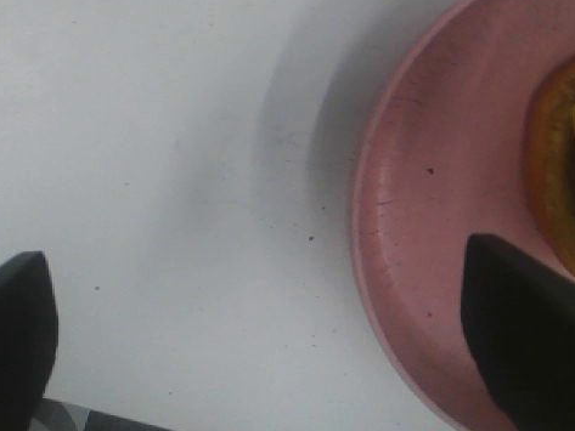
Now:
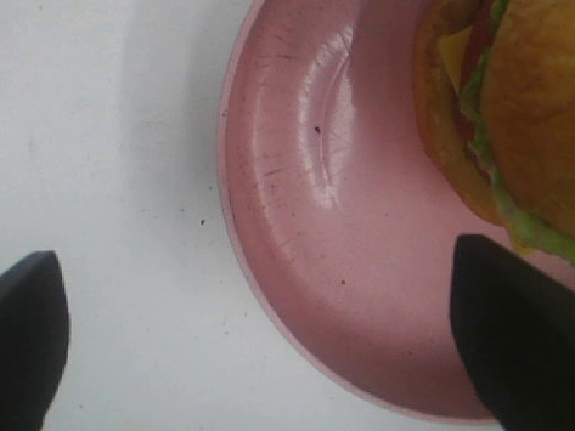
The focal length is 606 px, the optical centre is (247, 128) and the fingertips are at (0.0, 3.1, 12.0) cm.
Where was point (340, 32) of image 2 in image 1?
[467, 87]
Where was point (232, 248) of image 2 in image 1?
[351, 265]
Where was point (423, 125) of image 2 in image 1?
[534, 180]
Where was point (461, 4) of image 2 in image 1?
out of view
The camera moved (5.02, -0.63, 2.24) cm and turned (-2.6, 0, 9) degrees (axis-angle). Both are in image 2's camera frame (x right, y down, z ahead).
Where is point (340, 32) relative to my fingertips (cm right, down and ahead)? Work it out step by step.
Same point in image 1: (467, 87)
Lens distortion: small
Corrected for the turn = (467, 87) rotated by (2.6, 0, -9) degrees = (457, 25)
Parallax in x = 457 - 340 = 117 px
Pixels from centre = 457 - 247 = 210 px
Depth = (focal length × move right - pixels from centre × move ahead) / parallax = (606 × 5.02 - 210 × 2.24) / 117 = (3042.12 - 470.4) / 117 = 2571.72 / 117 = 22.0 cm
Right of the camera = (x - centre x) × depth / focal length = (340 - 247) × 22.0 / 606 = 3.4 cm
Down from the camera = (y - centre y) × depth / focal length = (32 - 128) × 22.0 / 606 = -3.5 cm
From the fingertips = (right, down, depth) - fingertips = (3.4, -3.5, 22.0) - (0.0, 3.1, 12.0) = (3.4, -6.6, 10.0) cm
Between the fingers? no
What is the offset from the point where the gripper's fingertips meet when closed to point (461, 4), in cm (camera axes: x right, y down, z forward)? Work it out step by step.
Same point in image 1: out of view, so can't triangulate
Estimated depth ≈ 21.2 cm
Right of the camera = (x - centre x) × depth / focal length = (461 - 247) × 21.2 / 606 = 7.5 cm
Down from the camera = (y - centre y) × depth / focal length = (4 - 128) × 21.2 / 606 = -4.3 cm
From the fingertips = (right, down, depth) - fingertips = (7.5, -4.3, 21.2) - (0.0, 3.1, 12.0) = (7.5, -7.4, 9.2) cm
Between the fingers? no
